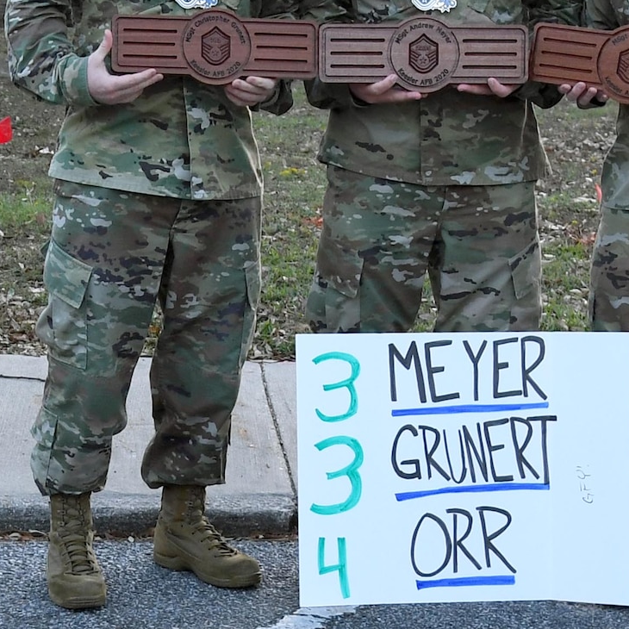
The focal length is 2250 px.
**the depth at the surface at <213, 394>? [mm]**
Approximately 4477mm.

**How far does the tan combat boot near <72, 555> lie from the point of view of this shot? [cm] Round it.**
The tan combat boot near <72, 555> sits about 435cm away.

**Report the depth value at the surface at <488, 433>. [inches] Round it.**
167in from the camera.

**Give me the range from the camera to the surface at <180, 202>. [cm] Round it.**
Roughly 442cm from the viewpoint.

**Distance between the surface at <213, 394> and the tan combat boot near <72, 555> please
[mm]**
Close to 408mm.

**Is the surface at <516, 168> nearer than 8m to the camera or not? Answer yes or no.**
yes

